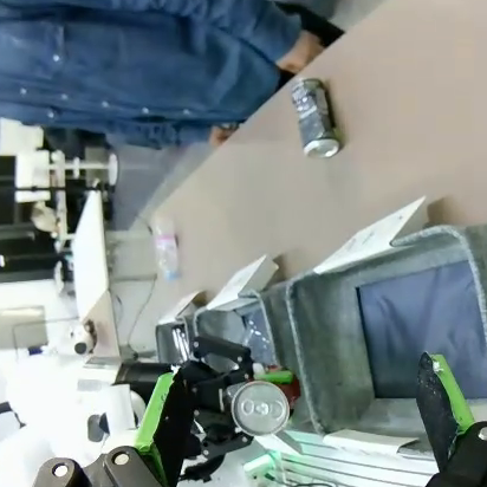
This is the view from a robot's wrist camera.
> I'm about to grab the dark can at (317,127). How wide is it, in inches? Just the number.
1.8
